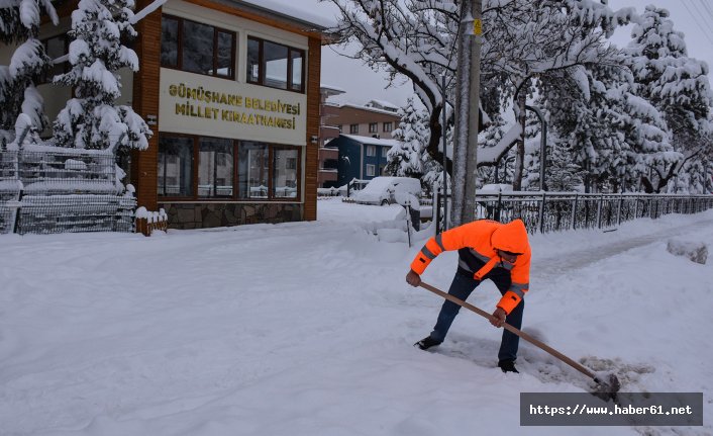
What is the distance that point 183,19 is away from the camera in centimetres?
1459

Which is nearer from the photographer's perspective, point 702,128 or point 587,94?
point 587,94

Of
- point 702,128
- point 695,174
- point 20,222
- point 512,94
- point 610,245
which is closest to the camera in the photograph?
point 20,222

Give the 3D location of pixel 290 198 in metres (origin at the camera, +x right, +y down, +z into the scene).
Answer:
(-2.13, -0.62, 17.56)

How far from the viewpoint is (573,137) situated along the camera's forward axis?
24.1 metres

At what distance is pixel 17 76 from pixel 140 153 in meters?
4.18

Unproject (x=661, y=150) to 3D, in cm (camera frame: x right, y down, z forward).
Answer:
(1636, -362, 2916)

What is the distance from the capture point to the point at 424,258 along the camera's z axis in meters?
5.06

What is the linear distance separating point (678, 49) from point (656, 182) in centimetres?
1088

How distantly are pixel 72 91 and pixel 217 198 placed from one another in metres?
4.98

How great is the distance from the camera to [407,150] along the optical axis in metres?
38.8

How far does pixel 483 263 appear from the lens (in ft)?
16.6

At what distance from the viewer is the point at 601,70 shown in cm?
1647

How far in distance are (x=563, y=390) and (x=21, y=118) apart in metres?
11.3

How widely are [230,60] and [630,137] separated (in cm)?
2064

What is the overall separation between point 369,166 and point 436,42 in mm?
38927

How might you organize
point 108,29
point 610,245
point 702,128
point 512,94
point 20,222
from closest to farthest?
point 20,222 < point 108,29 < point 610,245 < point 512,94 < point 702,128

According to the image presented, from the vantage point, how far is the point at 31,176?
10.7 meters

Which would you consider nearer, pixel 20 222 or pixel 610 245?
pixel 20 222

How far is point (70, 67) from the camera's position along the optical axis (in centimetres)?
1544

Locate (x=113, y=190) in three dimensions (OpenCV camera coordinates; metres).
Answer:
(-5.21, -0.58, 11.67)

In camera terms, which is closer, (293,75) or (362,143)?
(293,75)

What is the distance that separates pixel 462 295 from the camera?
17.3 ft
